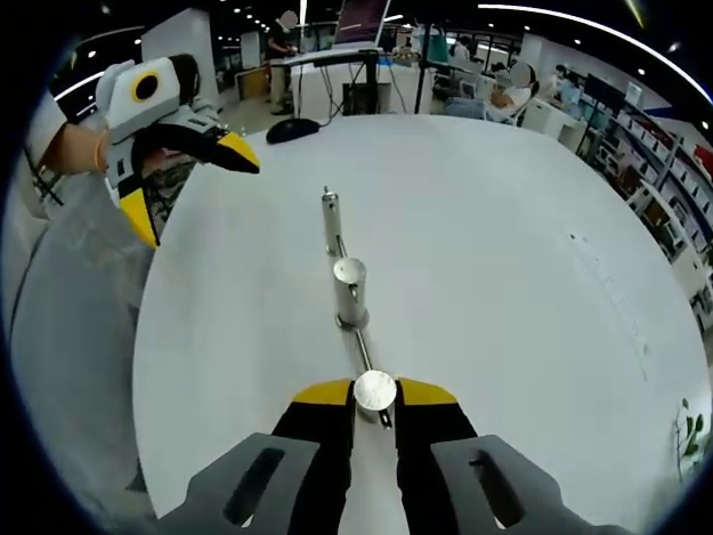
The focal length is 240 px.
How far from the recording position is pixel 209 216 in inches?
11.06

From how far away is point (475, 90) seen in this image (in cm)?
210.7

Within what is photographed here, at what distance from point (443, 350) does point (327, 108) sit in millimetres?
2120

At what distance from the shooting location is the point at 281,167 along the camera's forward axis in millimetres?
348

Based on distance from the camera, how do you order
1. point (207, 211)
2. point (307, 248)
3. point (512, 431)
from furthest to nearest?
point (207, 211), point (307, 248), point (512, 431)

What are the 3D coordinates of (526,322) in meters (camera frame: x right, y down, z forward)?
(0.159, 0.051, 0.181)

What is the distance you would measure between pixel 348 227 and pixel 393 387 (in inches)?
7.31

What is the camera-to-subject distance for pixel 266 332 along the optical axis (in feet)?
0.603

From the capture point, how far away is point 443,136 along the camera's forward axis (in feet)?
1.436

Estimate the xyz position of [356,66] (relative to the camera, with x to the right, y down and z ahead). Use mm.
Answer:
(-29, -1583, 1404)

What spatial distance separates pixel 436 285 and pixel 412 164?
0.737 feet

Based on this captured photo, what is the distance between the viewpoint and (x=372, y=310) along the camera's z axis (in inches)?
7.69

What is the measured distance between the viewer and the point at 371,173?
326 millimetres

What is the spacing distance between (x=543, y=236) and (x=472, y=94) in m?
3.046

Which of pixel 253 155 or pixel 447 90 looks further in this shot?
pixel 447 90

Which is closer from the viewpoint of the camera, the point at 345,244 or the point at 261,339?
the point at 261,339

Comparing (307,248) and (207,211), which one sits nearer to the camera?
(307,248)

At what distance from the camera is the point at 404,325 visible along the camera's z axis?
186 mm

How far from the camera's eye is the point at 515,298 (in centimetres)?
19.7

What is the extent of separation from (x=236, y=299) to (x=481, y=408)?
227 millimetres

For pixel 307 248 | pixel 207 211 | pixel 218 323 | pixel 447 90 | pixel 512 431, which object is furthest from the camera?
pixel 447 90

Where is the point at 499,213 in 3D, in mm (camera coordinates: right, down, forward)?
(189, -73, 276)

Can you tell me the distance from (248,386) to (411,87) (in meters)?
2.199
